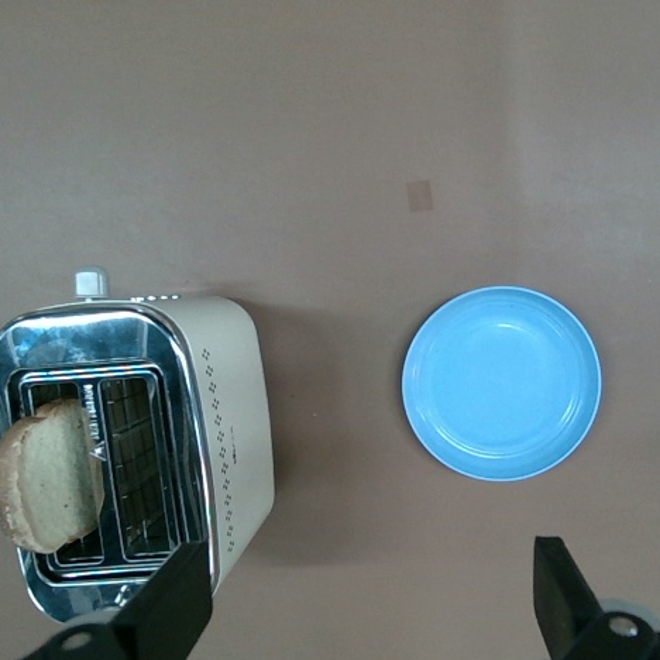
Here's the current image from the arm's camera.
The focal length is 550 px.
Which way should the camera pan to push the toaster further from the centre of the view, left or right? Right
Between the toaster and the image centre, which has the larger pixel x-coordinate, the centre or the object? The centre
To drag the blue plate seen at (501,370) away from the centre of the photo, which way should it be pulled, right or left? Right
